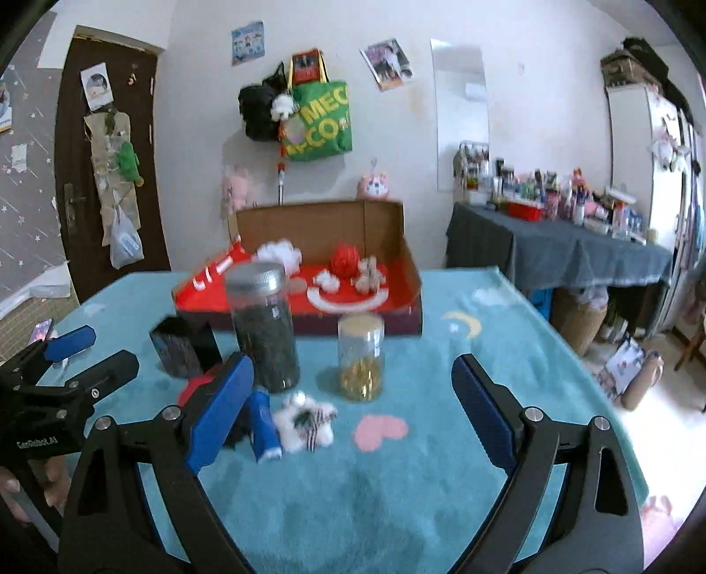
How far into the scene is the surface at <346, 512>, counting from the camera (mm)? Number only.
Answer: 139
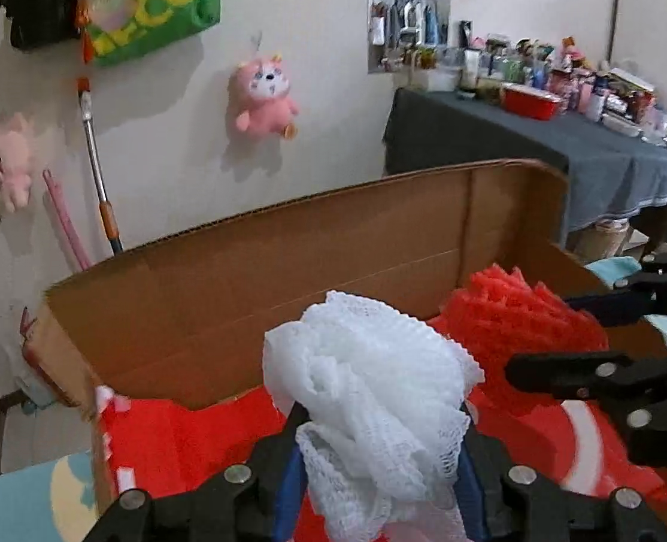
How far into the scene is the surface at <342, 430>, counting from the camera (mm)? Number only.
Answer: 85
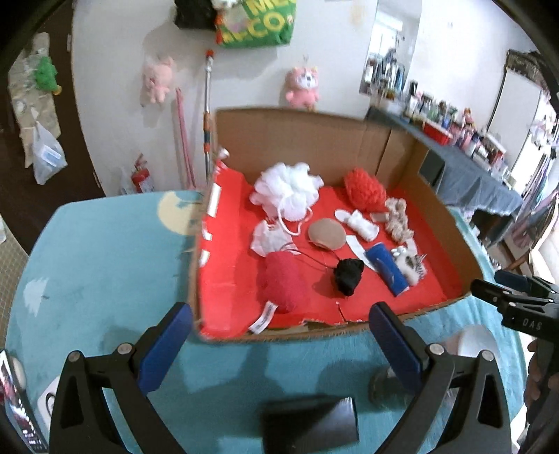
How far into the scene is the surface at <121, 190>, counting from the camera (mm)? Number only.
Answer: 1169
